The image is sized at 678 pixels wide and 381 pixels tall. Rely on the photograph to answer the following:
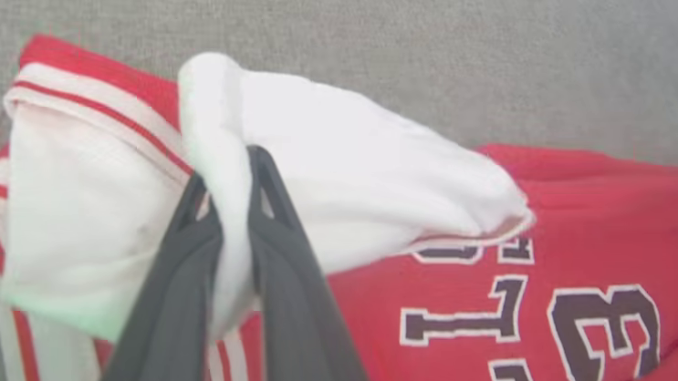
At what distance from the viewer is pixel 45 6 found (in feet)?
0.455

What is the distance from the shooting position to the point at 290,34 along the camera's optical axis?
19.3 centimetres

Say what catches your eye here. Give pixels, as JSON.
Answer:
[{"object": "white cloth", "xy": [309, 180]}]

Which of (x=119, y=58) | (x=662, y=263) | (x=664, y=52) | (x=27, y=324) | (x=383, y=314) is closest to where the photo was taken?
(x=27, y=324)

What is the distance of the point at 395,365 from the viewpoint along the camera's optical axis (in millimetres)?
178

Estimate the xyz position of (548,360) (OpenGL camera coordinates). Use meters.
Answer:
(0.086, -0.070, -0.216)

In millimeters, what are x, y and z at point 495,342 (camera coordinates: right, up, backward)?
(61, -60, -204)

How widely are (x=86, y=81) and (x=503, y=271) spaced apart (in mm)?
187

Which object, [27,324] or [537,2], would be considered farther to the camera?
[537,2]

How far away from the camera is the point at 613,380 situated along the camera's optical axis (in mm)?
237

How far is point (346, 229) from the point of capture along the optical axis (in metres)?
0.147

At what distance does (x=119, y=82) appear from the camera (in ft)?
0.405

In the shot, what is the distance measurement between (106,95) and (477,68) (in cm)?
19.7

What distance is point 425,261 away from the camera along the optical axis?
0.199m

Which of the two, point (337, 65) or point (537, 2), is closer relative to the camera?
point (337, 65)

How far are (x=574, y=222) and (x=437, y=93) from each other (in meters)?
0.092

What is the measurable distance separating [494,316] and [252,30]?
0.157m

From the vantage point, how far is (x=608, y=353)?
0.783 ft
